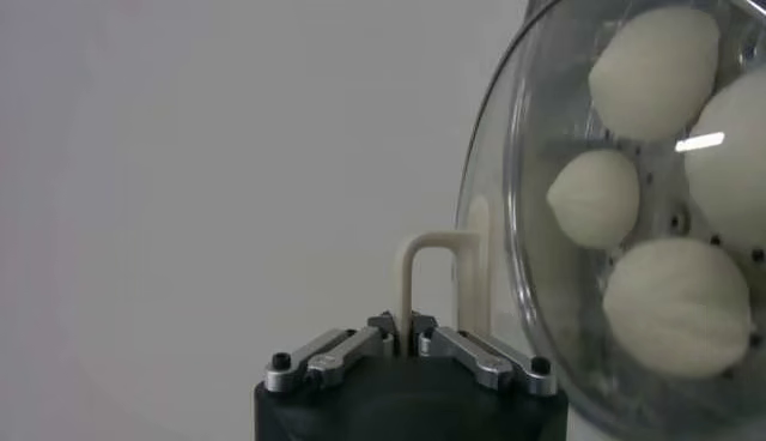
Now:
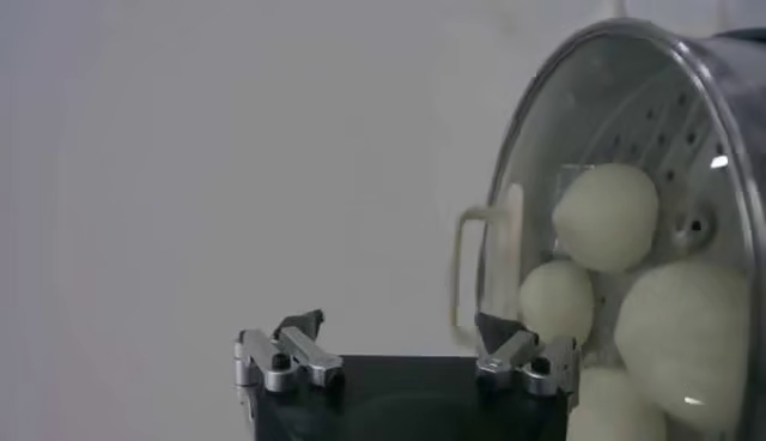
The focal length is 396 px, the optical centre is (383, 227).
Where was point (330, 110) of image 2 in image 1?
[318, 53]
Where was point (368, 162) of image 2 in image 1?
[365, 105]
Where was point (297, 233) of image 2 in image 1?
[297, 192]
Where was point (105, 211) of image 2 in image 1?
[92, 190]
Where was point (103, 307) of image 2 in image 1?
[102, 292]
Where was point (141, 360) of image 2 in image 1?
[148, 342]
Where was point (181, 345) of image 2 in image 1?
[187, 323]
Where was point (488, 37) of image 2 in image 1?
out of view
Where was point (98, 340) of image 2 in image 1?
[102, 327]
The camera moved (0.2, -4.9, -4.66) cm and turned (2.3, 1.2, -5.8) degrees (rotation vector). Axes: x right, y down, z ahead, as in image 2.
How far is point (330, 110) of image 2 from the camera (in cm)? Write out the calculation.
Same point in image 1: (318, 53)
Lens distortion: small
With the camera's turn undone = (318, 53) rotated by (-2.3, -1.2, 5.8) degrees = (328, 65)
Parallax in y = 65 - 110 = -45 px
Pixels from centre = 65 - 227 = -162 px
Depth = (focal length · move down - pixels from centre · move ahead) / parallax = (396 · (-4.9) - (-162) · (-4.66)) / (-45) = (-1940.4 - 754.92) / (-45) = -2695.32 / (-45) = 59.9 cm
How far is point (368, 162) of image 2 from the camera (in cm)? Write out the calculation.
Same point in image 1: (365, 105)
Lens distortion: small
With the camera's turn undone = (365, 105) rotated by (-2.3, -1.2, 5.8) degrees = (368, 120)
Parallax in y = 120 - 162 = -42 px
Pixels from centre = 120 - 227 = -107 px
Depth = (focal length · move down - pixels from centre · move ahead) / parallax = (396 · (-4.9) - (-107) · (-4.66)) / (-42) = (-1940.4 - 498.62) / (-42) = -2439.02 / (-42) = 58.1 cm
